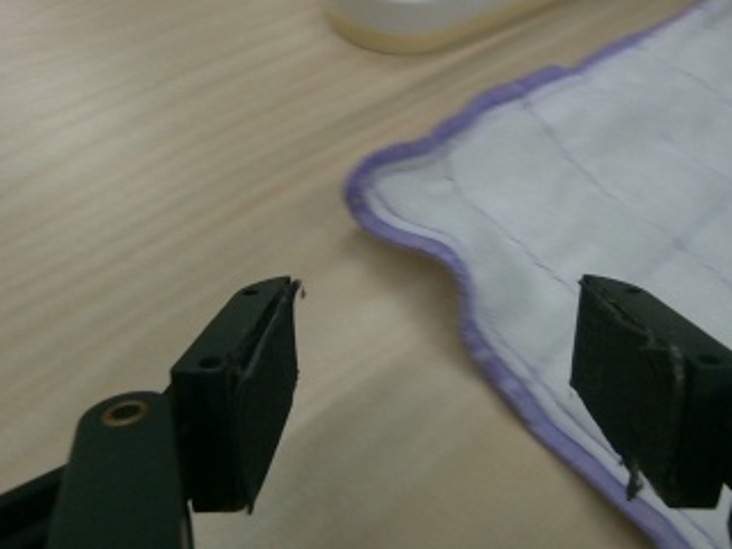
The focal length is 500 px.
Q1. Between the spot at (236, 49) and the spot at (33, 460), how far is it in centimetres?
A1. about 17.0 cm

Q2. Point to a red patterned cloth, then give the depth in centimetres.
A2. I don't see a red patterned cloth.

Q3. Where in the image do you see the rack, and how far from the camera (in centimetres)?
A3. This photo doesn't show any rack.

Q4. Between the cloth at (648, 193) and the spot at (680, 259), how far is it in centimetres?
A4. about 3.0 cm

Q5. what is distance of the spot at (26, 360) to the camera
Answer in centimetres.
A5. about 14.5 cm

